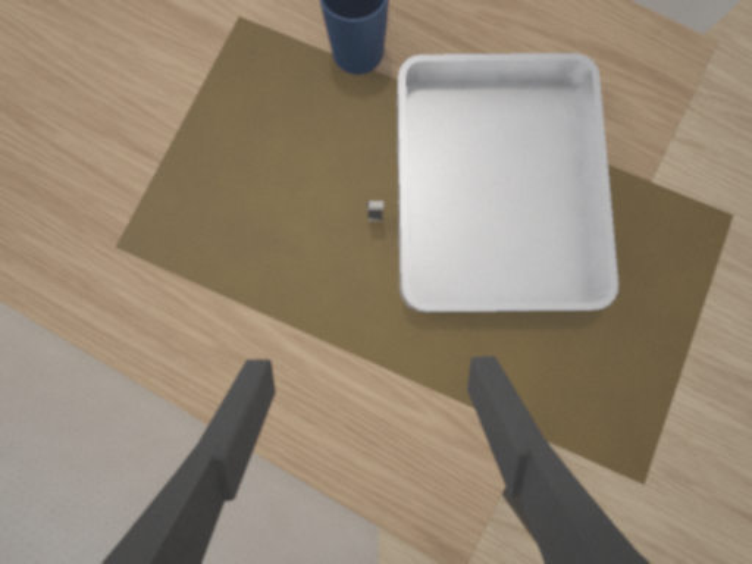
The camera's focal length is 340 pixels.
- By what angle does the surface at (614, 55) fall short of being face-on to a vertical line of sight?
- 0°
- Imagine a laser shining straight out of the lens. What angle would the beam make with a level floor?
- 83°
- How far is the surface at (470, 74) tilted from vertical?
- 2°
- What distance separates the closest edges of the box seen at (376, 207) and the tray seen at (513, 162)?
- 2.0 centimeters
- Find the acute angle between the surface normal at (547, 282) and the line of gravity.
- 0°
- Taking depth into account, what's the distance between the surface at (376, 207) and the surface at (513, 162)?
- 18.5 centimeters
